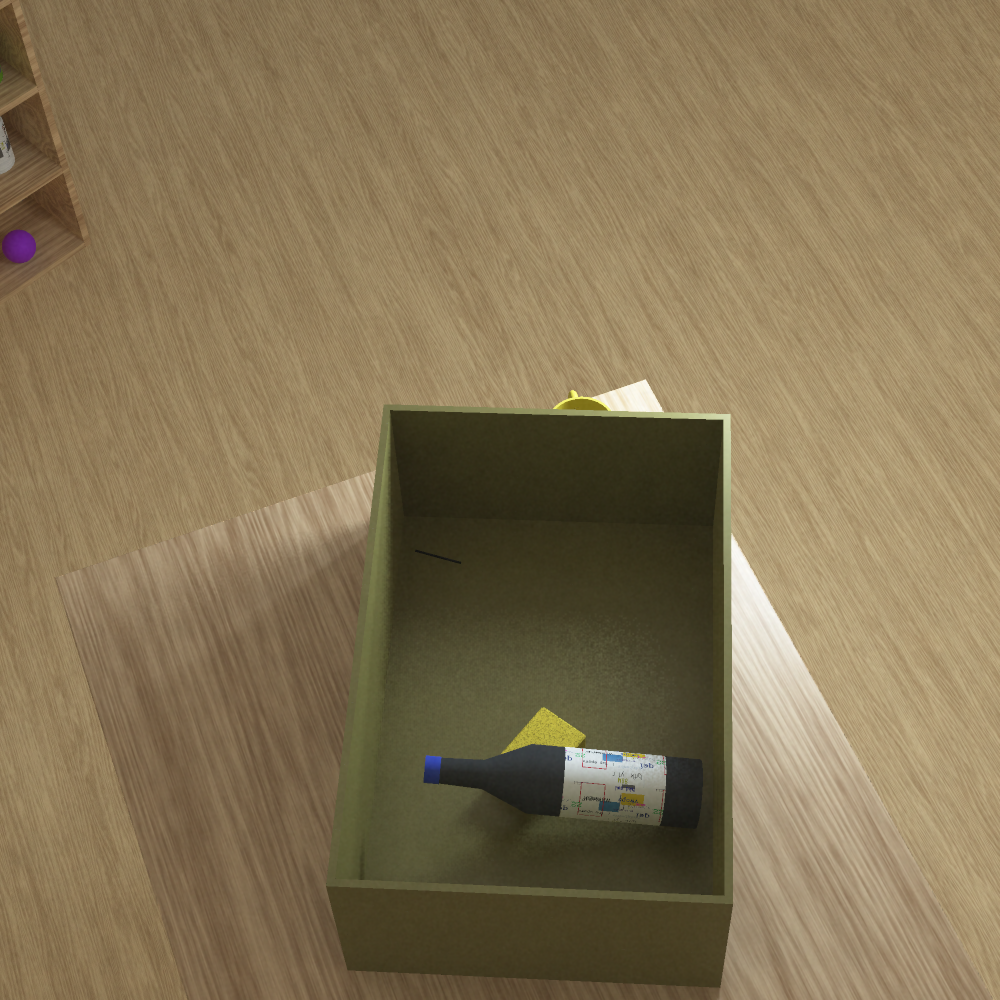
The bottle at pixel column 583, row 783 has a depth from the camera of 2.14 m.
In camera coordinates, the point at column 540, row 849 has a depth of 2.21 m.
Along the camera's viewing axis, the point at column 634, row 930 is 2.01 m out.
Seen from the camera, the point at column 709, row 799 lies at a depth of 2.24 m.
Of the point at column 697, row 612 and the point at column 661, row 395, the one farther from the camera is the point at column 661, row 395.
